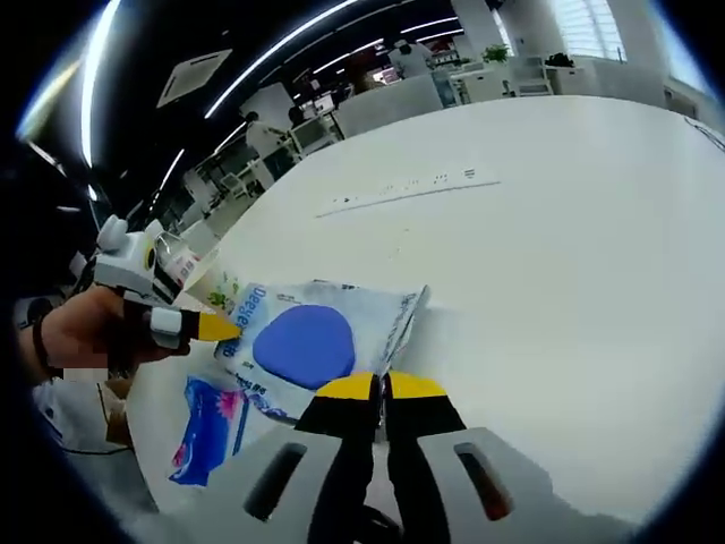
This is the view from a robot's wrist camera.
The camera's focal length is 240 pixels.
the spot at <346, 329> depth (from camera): 16.9 centimeters
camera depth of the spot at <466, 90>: 203.4 centimeters
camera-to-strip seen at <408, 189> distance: 32.3 centimeters
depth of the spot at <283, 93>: 398.8 centimeters
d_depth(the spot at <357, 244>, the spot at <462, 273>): 9.4 centimeters
